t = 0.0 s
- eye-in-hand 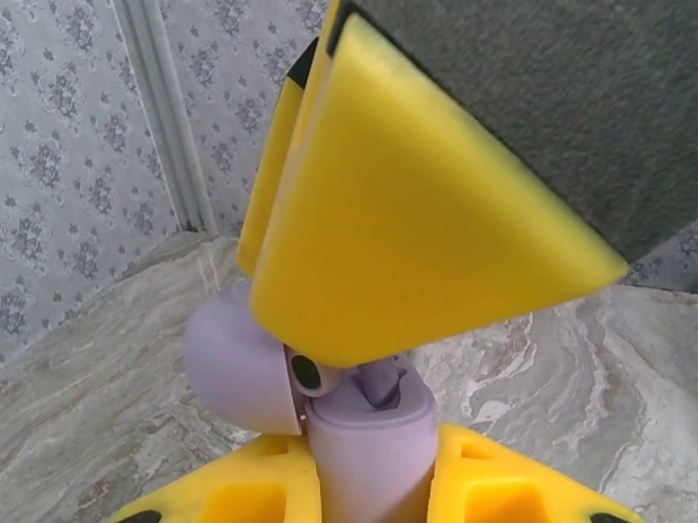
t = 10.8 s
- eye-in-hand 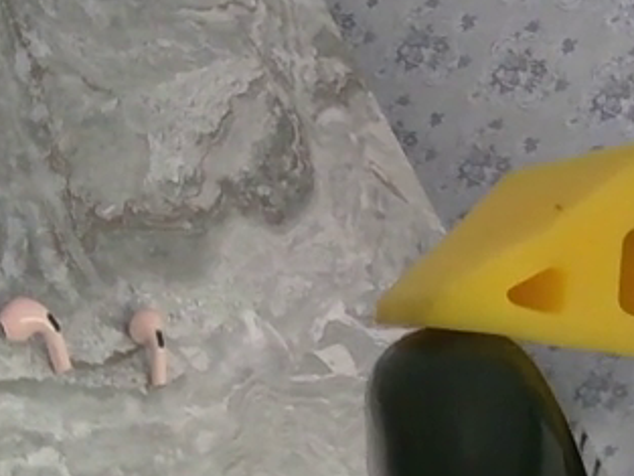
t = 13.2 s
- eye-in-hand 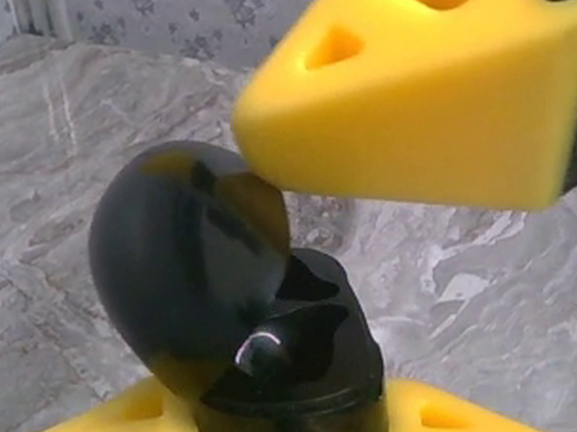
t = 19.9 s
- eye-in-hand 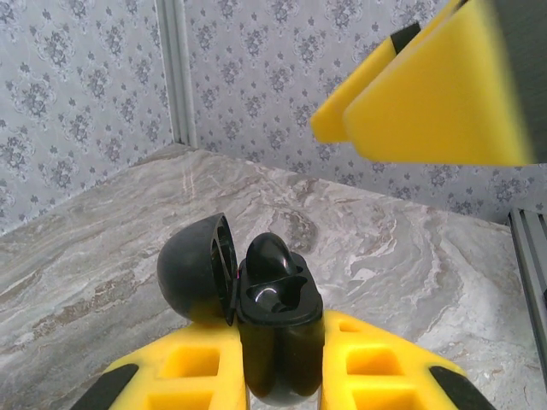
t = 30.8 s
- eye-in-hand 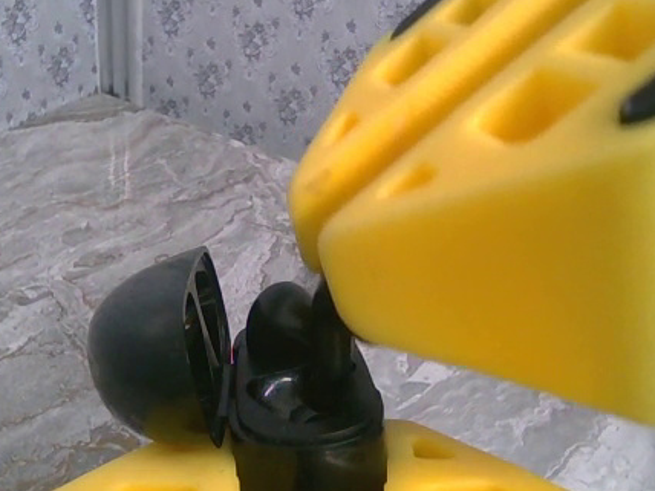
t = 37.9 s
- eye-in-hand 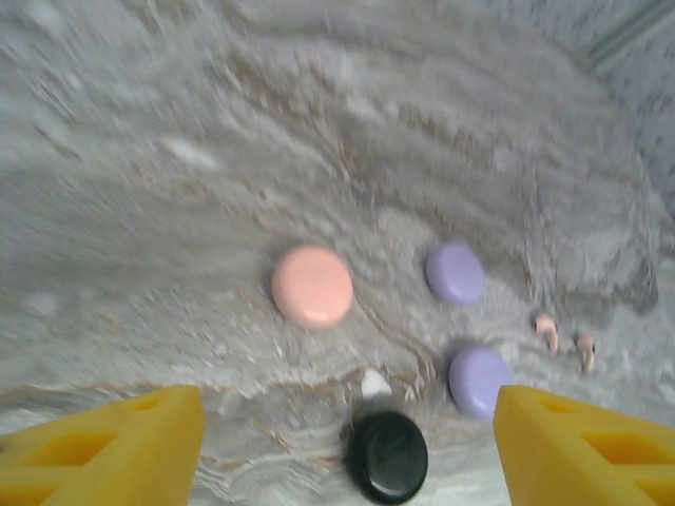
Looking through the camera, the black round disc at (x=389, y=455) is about two hundred twenty-two millimetres away.
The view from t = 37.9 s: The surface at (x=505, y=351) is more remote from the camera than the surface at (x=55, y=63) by ninety-six millimetres.
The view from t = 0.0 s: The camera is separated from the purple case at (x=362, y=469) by seventy-one millimetres.
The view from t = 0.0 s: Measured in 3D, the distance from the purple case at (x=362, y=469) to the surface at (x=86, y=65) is seven hundred seventeen millimetres.
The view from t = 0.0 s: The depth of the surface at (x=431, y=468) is seventy-four millimetres.
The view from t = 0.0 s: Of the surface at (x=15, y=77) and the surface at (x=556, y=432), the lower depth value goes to the surface at (x=556, y=432).
